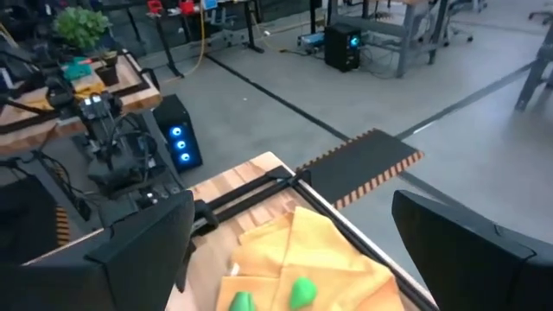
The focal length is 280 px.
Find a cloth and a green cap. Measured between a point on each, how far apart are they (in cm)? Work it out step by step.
Cloth: pixel (296, 247), depth ≈ 65.4 cm
Green cap: pixel (304, 288), depth ≈ 54.1 cm
Difference across the image ≈ 4.4 cm
Depth difference = 65.4 - 54.1 = 11.3 cm
Distance = √(difference across the image² + depth difference²) = √(4.4² + 11.3²) = 12.1 cm
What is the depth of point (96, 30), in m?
1.483
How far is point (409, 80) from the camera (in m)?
3.131
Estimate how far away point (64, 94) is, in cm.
120.4
